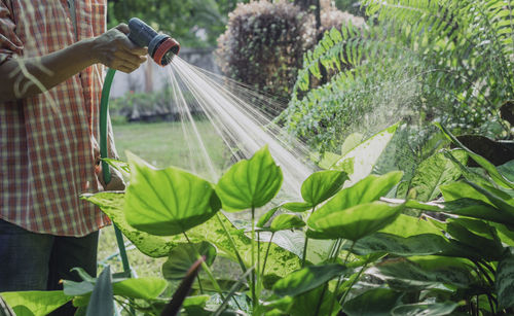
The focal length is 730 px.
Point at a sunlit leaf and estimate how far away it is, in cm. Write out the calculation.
Pixel: (425, 273)
Edges: (372, 273), (471, 273)
Apparent span = 471 - 372 = 99 px
True span ≈ 20.7 cm
Depth = focal length * true span / apparent span = 730 * 20.7 / 99 = 152.6 cm
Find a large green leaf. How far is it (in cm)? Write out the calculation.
Pixel: (195, 236)
Edges: (82, 197), (298, 265)
Apparent span = sqrt((298 - 82)^2 + (265 - 197)^2) = 226 px
True span ≈ 51.0 cm
Depth = focal length * true span / apparent span = 730 * 51.0 / 226 = 164.7 cm
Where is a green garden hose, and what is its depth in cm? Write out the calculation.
Pixel: (104, 154)
Edges: (108, 70), (124, 276)
Apparent span = sqrt((124 - 108)^2 + (276 - 70)^2) = 207 px
True span ≈ 68.3 cm
Depth = focal length * true span / apparent span = 730 * 68.3 / 207 = 240.9 cm
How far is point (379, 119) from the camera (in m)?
2.415
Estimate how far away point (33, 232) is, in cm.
253.2
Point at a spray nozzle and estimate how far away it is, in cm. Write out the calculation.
Pixel: (153, 41)
Edges: (129, 23), (173, 56)
Apparent span = sqrt((173 - 129)^2 + (56 - 23)^2) = 55 px
True span ≈ 16.0 cm
Depth = focal length * true span / apparent span = 730 * 16.0 / 55 = 212.4 cm
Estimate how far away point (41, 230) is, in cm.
251.8
